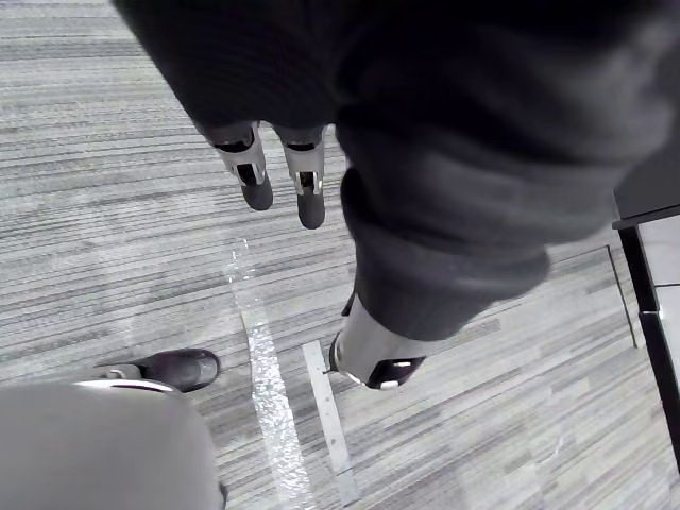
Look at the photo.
Q: Please identify which of the spot at column 179, row 208 and the spot at column 156, row 453 is nearest the camera.
A. the spot at column 156, row 453
B. the spot at column 179, row 208
A: A
Q: Checking: how far is the spot at column 77, row 398 from my camera right now?
A. 20.0 centimeters
B. 28.9 centimeters
A: A
Q: Under 40 centimeters from the camera, the spot at column 209, row 215?
A. Yes
B. No
A: B
